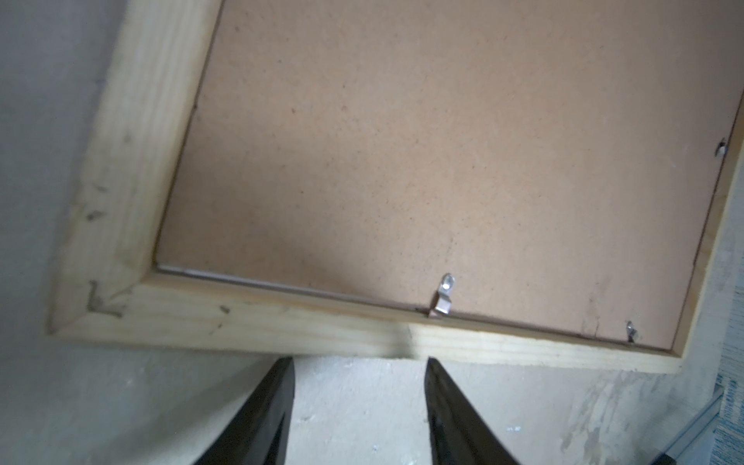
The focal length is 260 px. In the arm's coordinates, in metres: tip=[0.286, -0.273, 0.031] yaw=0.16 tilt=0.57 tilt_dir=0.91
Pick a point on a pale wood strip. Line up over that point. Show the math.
Pale wood strip: at (322, 326)
Going straight down, the gripper lands at: (350, 365)
Gap right in the picture: about -0.010 m
Gap up in the picture: about 0.017 m
Picture right, in the arm's axes = (cos(yaw), sin(yaw)) = (cos(0.16), sin(0.16)) = (0.987, 0.159)
Picture up, in the arm's axes = (-sin(yaw), cos(yaw)) = (-0.159, 0.987)
Move = gap right * picture right + gap up * picture up = -0.010 * (0.987, 0.159) + 0.017 * (-0.159, 0.987) = (-0.013, 0.015) m
New position = tip + move = (0.286, -0.273) + (-0.013, 0.015) = (0.273, -0.258) m
Distance to move = sqrt((-0.013)^2 + 0.015^2) = 0.01985 m
Already lined up (within 0.02 m)? 0.01985 < 0.02, so yes
